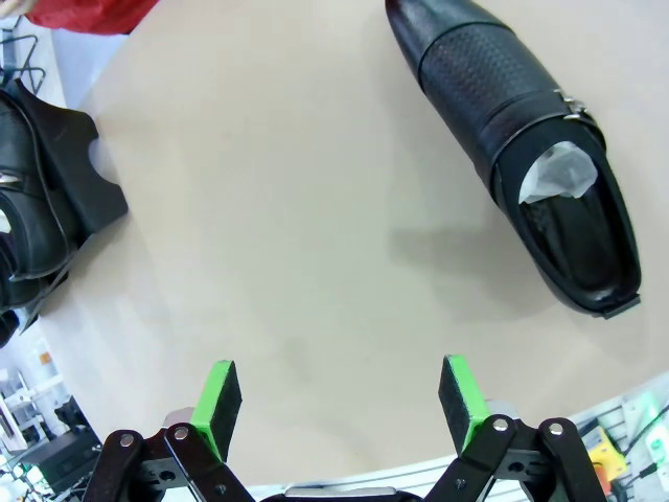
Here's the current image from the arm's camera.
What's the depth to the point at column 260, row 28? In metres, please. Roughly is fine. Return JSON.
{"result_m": 0.31}
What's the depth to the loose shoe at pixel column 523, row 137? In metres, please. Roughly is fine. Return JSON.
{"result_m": 0.18}
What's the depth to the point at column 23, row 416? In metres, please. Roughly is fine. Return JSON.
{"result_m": 2.98}
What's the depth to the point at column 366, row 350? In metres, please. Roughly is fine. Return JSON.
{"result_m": 0.34}
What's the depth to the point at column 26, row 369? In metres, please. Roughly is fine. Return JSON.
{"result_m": 2.79}
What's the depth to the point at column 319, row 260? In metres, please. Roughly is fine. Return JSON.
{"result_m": 0.34}
